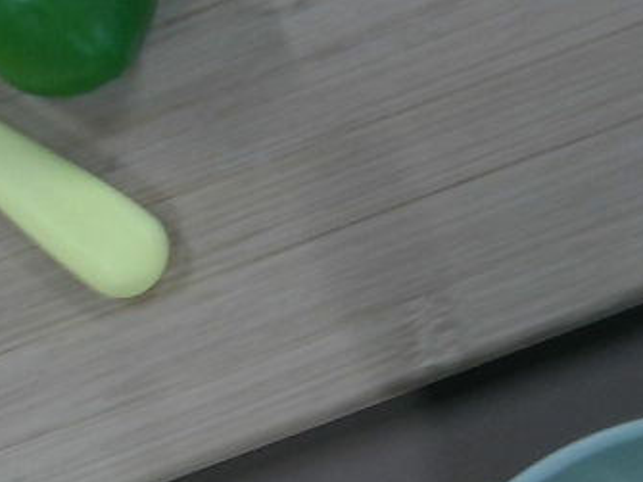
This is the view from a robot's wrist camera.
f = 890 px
**Guess how far the surface at <509, 454> is from the lens. (in centimetres) Number only.**
21.8

**Judging by depth only, is the surface at <592, 444> nearer to the viewer than the surface at <294, 47>?**
yes

**Estimate how far from the lens the surface at <225, 239> is. (in centimetres) Number only.**
22.2

**What is the distance between the camera and the surface at <394, 340> in centimetres? Number only.**
21.3

